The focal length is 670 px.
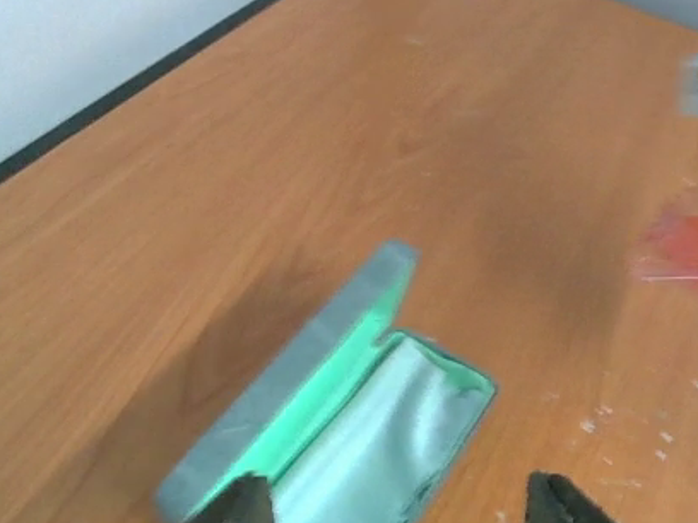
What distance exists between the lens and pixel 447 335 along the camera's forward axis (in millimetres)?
386

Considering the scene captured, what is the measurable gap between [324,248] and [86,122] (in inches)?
8.05

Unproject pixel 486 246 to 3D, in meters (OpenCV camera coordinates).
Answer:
(0.090, -0.009, 0.434)

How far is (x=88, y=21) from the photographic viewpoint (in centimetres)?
48.7

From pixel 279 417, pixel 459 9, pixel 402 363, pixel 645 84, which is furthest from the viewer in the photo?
pixel 459 9

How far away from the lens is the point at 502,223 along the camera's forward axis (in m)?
0.450

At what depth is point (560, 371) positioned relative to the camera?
37.4 centimetres

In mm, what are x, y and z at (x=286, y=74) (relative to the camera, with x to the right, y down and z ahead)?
(-49, -149, 541)

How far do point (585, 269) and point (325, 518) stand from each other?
0.772 ft

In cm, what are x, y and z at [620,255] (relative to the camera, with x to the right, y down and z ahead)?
(18.2, -0.4, 44.0)

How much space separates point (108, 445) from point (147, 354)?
0.053 metres

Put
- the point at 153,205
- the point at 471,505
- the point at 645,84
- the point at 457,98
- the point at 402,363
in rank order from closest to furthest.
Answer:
the point at 471,505
the point at 402,363
the point at 153,205
the point at 457,98
the point at 645,84

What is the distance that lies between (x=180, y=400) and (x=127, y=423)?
1.07 inches

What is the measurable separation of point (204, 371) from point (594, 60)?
0.454 m

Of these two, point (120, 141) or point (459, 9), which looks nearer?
point (120, 141)

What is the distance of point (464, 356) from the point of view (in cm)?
37.7

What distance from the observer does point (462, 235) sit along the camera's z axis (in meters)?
0.440

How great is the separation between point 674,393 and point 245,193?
11.50 inches

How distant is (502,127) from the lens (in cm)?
52.0

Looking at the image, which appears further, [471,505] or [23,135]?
[23,135]

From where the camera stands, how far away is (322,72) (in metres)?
0.545

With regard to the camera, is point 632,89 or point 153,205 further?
point 632,89

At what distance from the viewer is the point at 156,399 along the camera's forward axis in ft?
1.134
